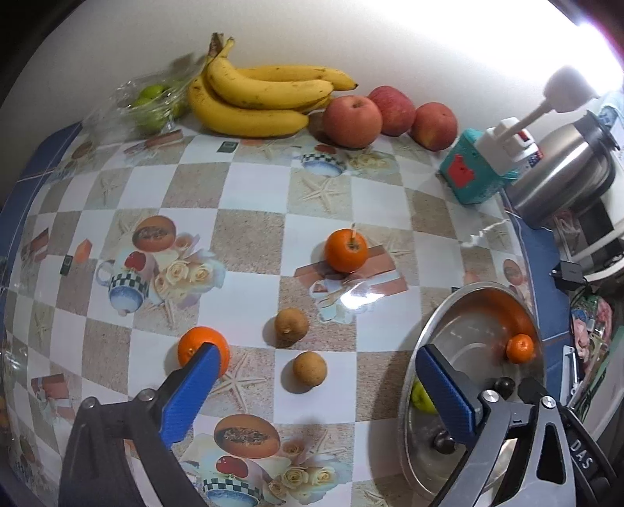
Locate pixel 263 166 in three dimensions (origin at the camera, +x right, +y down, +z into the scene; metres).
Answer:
(-0.056, -0.115, 0.232)

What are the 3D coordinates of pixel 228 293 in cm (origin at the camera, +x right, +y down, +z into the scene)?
(-7.2, 1.5, 18.6)

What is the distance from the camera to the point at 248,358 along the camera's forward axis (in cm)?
17.3

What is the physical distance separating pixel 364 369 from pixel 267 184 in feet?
0.639

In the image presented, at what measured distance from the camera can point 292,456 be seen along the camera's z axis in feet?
0.491

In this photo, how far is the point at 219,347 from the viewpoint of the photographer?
148mm

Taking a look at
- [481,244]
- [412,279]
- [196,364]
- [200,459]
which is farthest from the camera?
[481,244]

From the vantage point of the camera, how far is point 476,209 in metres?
0.277

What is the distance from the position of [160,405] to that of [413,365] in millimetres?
160

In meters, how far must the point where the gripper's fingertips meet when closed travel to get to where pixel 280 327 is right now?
0.044

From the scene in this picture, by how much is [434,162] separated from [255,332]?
0.327 meters

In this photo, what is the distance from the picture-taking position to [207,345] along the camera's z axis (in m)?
0.102

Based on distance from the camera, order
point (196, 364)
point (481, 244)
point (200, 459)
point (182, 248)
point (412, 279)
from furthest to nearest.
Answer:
point (481, 244) > point (412, 279) > point (182, 248) > point (200, 459) > point (196, 364)

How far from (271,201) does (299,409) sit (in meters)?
0.185

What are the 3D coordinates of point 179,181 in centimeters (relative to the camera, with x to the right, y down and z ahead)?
(-14.5, -9.9, 21.1)

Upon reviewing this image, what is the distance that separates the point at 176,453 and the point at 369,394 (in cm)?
17.3

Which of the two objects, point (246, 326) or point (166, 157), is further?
point (166, 157)

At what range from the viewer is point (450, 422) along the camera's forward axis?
69 mm

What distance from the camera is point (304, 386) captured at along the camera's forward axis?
172 mm

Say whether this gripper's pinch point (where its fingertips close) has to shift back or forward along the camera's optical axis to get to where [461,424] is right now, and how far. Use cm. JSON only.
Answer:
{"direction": "back", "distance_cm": 6.8}

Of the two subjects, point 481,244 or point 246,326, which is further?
point 481,244

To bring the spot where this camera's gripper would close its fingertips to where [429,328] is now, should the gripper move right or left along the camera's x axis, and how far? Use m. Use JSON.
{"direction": "right", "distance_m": 0.090}

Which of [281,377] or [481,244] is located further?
[481,244]

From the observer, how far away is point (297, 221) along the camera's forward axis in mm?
217

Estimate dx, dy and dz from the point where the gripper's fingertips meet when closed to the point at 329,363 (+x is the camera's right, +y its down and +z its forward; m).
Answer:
(0.011, 0.036, 0.051)

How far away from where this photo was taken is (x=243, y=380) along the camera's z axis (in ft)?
0.547

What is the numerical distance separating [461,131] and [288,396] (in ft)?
1.654
